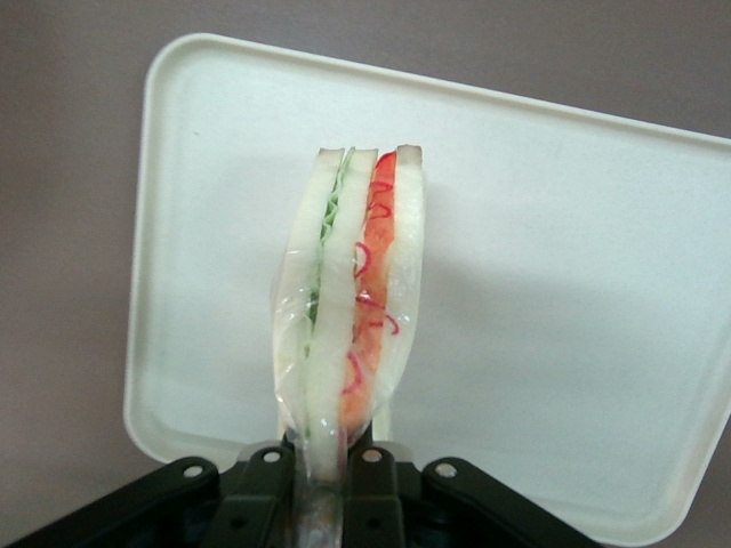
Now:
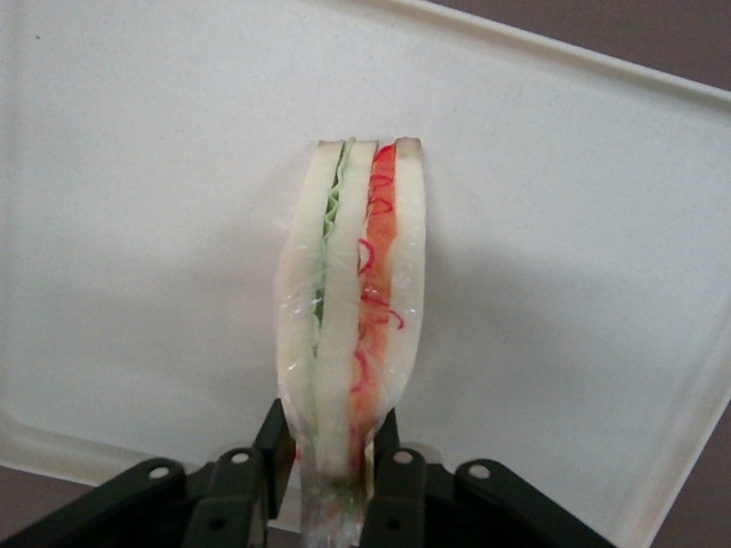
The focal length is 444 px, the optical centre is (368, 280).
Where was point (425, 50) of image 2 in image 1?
[488, 121]
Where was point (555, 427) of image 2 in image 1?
[606, 406]
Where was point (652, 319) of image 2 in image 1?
[679, 313]
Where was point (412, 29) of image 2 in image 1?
[478, 106]
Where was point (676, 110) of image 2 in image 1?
[684, 151]
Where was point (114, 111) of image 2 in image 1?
[254, 181]
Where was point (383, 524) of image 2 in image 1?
on the gripper
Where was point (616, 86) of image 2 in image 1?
[635, 137]
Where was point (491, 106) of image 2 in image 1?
[541, 158]
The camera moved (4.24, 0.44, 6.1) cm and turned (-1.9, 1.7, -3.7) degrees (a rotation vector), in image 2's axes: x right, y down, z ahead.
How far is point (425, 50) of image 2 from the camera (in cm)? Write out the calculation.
Same point in image 1: (488, 121)
Lens distortion: small
Corrected for the turn = (488, 121) rotated by (1.9, -1.7, 3.7) degrees = (486, 113)
Parallax in y = 113 - 50 = 63 px
Pixels from centre = 113 - 280 = -167 px
Depth = (focal length * move down - pixels from centre * move ahead) / parallax = (444 * 0.44 - (-167) * 6.1) / 63 = (195.36 - (-1018.7)) / 63 = 1214.06 / 63 = 19.3 cm
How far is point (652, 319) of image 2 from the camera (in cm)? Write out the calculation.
Same point in image 1: (679, 313)
Lens distortion: small
Corrected for the turn = (679, 313) rotated by (1.9, -1.7, 3.7) degrees = (657, 317)
Parallax in x = 657 - 652 = 5 px, too small to triangulate
Estimated depth ≈ 21.8 cm
